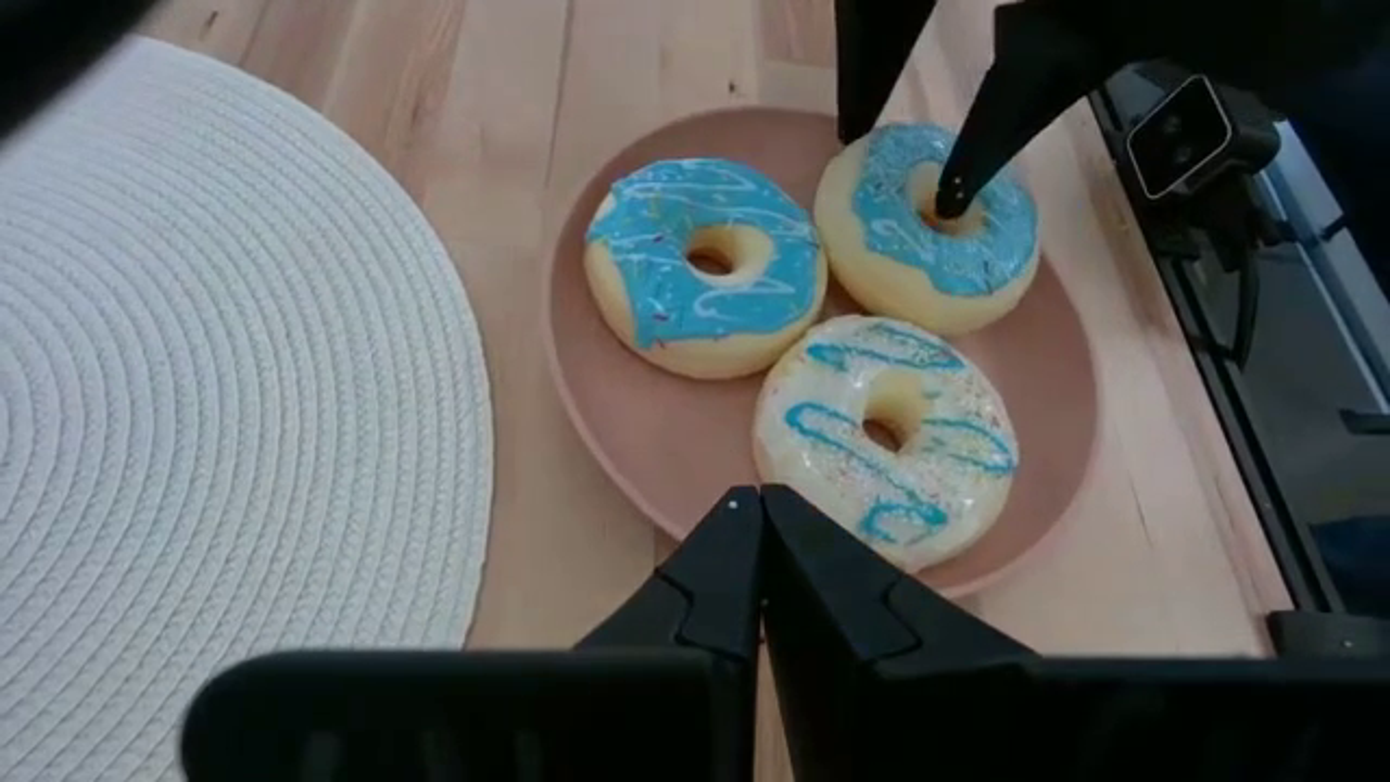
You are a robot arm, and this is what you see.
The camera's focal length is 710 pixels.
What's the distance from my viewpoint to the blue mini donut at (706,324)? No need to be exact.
22 cm

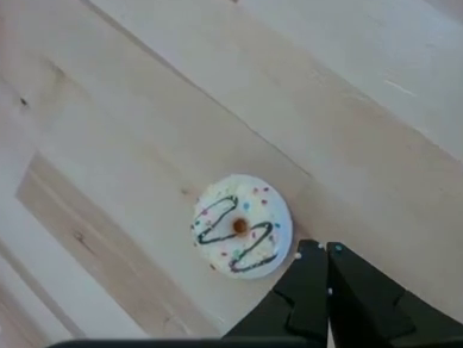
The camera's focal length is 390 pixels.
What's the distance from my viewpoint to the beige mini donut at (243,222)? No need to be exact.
18 cm

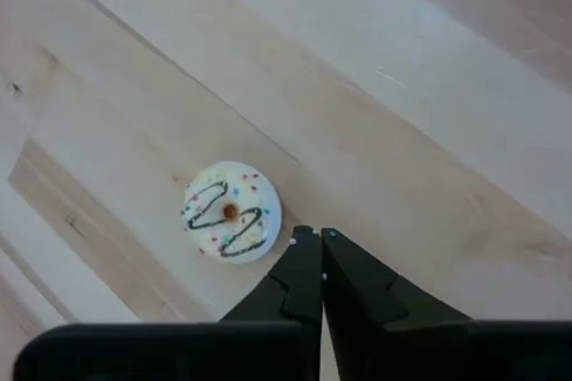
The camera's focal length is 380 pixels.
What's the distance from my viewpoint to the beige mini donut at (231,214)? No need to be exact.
18 cm

